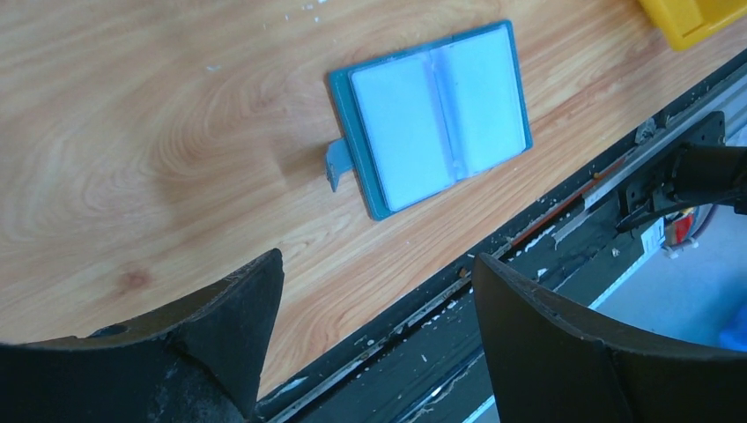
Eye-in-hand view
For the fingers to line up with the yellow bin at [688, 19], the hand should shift 11 inches right.
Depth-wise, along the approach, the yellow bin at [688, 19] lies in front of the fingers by 10 inches.
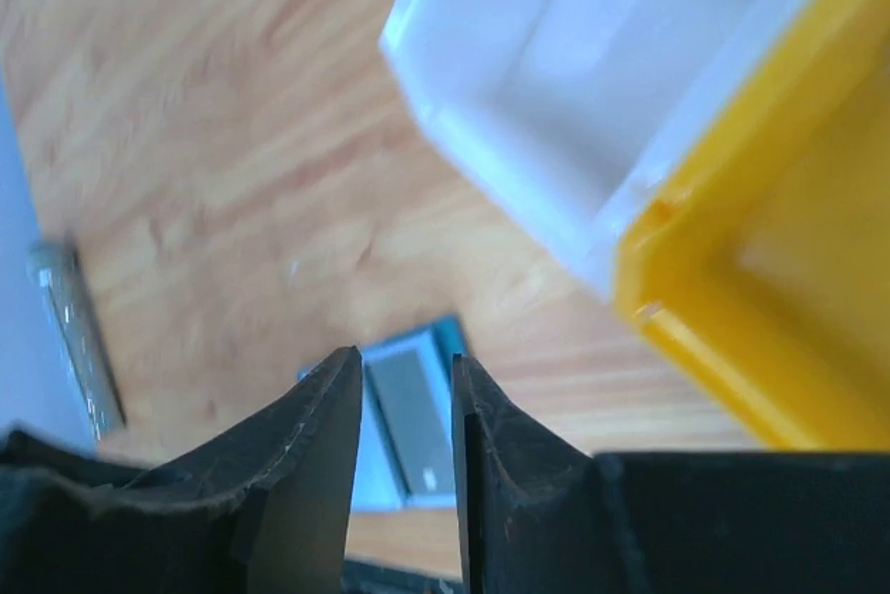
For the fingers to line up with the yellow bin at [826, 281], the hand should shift 6 inches right.
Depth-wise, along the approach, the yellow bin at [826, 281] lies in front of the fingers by 2 inches.
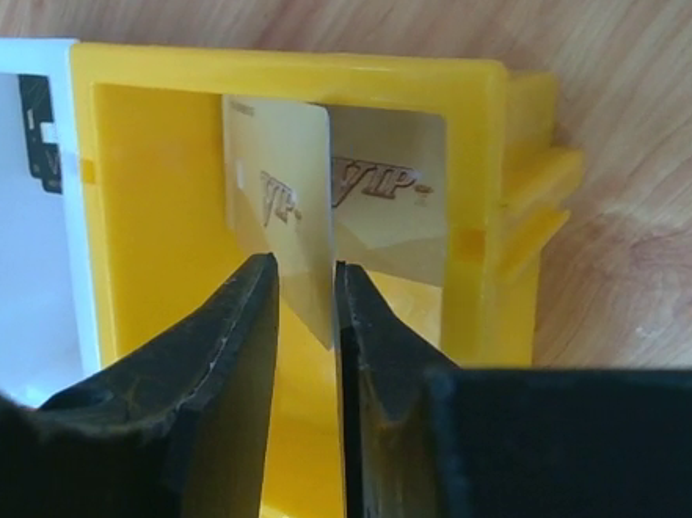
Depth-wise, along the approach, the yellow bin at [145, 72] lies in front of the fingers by 2 inches.
